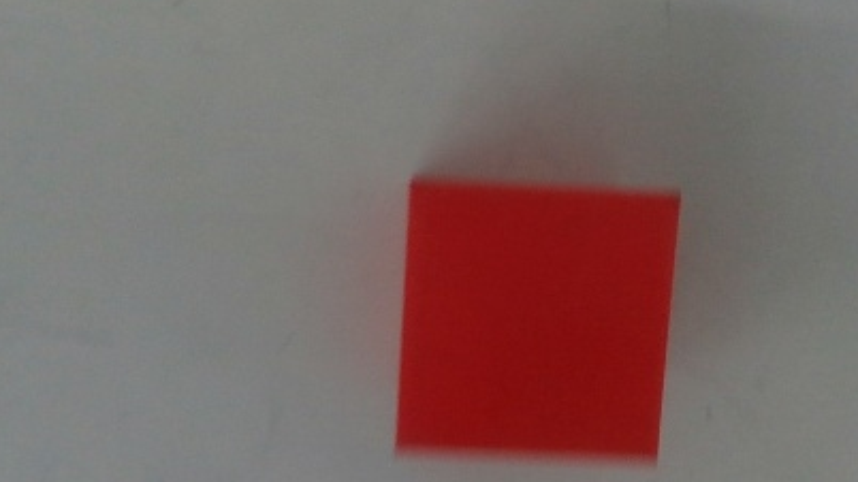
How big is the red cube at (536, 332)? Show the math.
Real size ≈ 4.8 cm
Opposite edges: (530, 454), (545, 185)
Size in the image = √((545 - 530)² + (454 - 185)²) = 269 px
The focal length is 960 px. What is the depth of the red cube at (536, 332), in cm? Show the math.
Distance from the camera = focal length · real size / size in the image = 960 · 4.8 / 269 = 17.1 cm
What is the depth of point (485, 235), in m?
0.17
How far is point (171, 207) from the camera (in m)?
0.22
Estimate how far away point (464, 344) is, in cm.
17.2
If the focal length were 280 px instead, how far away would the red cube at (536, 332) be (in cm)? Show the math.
Distance from the camera = focal length · real size / size in the image = 280 · 4.8 / 269 = 5.0 cm
